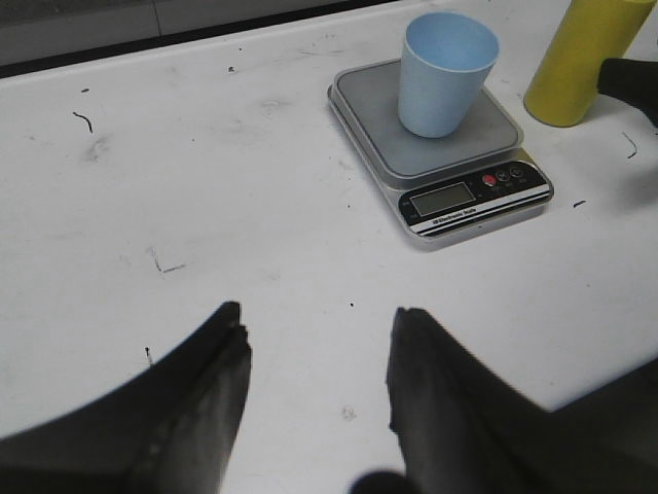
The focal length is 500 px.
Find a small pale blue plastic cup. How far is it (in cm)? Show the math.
Pixel: (450, 48)
Opposite edges: (402, 54), (477, 93)
Apparent span = sqrt((477 - 402)^2 + (93 - 54)^2) = 85 px
Actual span ≈ 6.8 cm
Depth = focal length * actual span / apparent span = 500 * 6.8 / 85 = 40.0 cm
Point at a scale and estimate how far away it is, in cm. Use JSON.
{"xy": [460, 185], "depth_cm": 44.0}
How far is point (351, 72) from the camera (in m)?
0.494
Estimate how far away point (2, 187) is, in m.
0.433
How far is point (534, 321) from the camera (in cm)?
39.4
